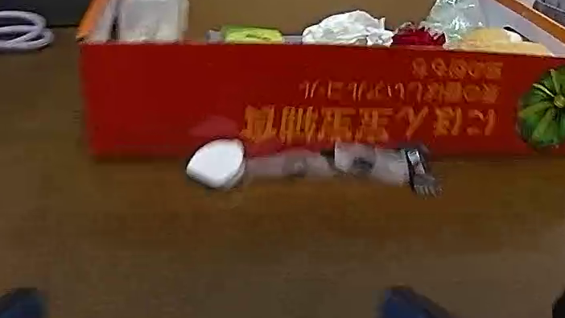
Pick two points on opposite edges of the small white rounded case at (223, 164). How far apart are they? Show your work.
Actual size ≈ 3.2 cm
Endpoints: (186, 164), (246, 164)
Size in pixels = 246 - 186 = 60 px
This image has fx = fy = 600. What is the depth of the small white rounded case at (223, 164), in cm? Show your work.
Distance from the camera = focal length × actual size / size in pixels = 600 × 3.2 / 60 = 32.0 cm
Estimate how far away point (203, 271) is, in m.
0.255
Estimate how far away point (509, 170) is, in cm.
33.9
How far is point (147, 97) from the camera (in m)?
0.318
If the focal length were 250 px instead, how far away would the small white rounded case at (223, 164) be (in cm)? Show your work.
Distance from the camera = focal length × actual size / size in pixels = 250 × 3.2 / 60 = 13.3 cm
